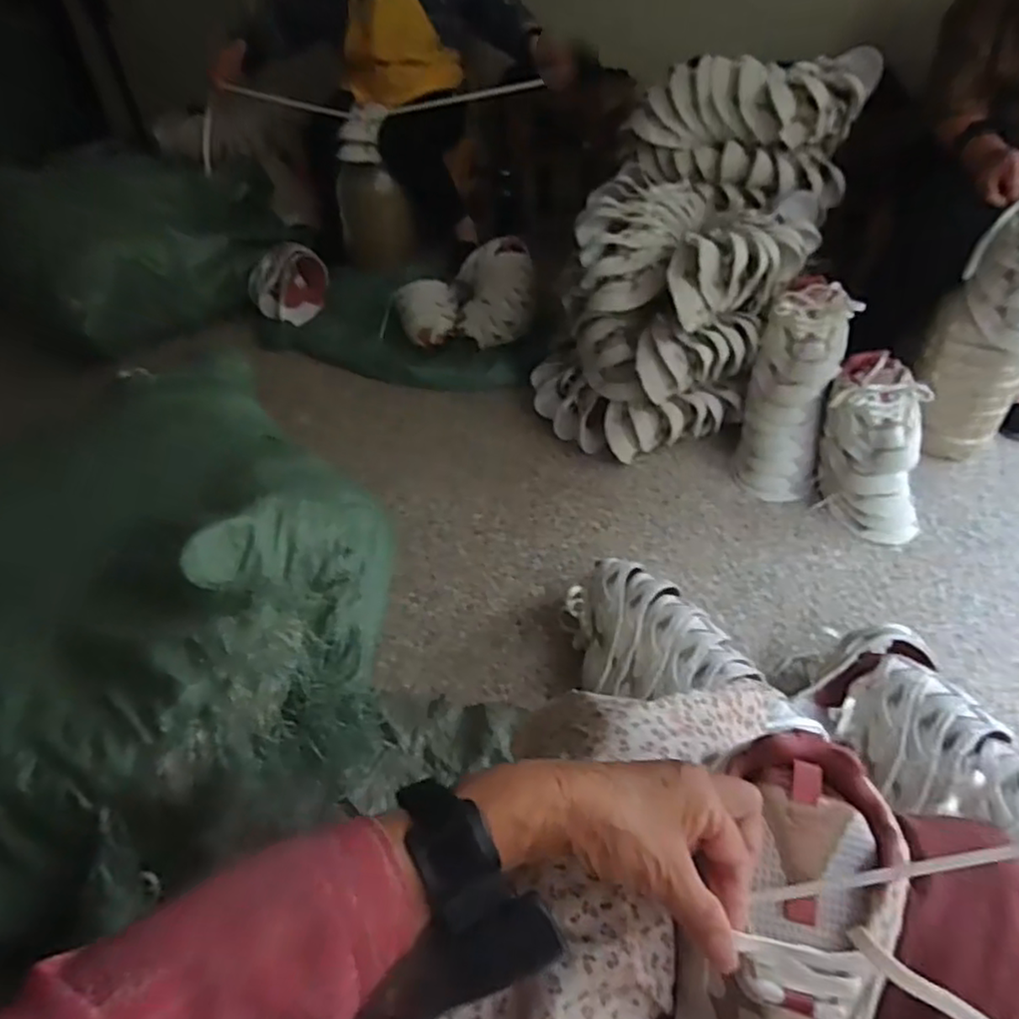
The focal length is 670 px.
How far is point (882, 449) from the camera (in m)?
1.12
